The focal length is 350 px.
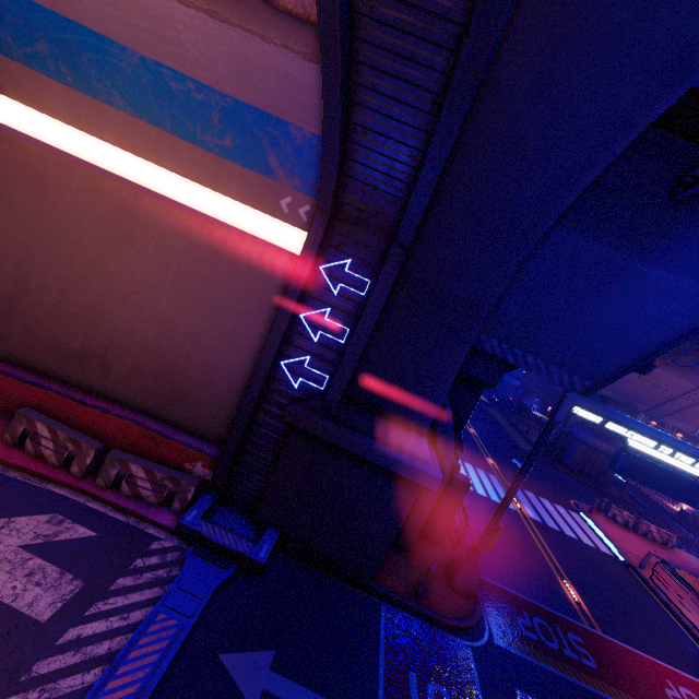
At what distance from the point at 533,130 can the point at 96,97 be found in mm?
10105

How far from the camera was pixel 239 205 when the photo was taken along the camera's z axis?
1002 cm

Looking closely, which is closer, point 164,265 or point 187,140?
point 187,140

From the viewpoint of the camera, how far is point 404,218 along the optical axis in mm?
8062

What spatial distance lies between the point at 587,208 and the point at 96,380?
46.9ft

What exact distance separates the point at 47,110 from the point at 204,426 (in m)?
9.31

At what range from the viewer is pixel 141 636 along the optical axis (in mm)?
6680

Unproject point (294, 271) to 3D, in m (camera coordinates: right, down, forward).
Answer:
(-1.45, -2.06, 9.20)

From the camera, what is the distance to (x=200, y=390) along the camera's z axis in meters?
10.8

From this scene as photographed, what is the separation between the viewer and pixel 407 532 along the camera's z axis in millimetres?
11727

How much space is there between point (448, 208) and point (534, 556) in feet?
51.8

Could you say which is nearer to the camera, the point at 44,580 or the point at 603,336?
the point at 44,580

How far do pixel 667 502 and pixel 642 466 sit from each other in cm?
3774

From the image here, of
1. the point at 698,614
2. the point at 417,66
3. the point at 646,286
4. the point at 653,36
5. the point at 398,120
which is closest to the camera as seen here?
the point at 653,36

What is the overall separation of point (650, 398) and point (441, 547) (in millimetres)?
27398

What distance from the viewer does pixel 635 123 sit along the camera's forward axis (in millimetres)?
5293

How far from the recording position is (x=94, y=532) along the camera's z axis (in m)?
8.28

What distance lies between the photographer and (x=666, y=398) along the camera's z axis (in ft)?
94.1

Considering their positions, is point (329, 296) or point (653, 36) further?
point (329, 296)

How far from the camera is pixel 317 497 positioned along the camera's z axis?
9891 mm

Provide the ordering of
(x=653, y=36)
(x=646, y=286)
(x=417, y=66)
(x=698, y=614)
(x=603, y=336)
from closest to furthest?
(x=653, y=36), (x=417, y=66), (x=646, y=286), (x=603, y=336), (x=698, y=614)

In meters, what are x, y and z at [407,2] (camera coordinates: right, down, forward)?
(0.77, -4.56, 4.60)

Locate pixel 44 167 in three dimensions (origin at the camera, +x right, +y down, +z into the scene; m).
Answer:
(-8.29, -4.94, 9.49)
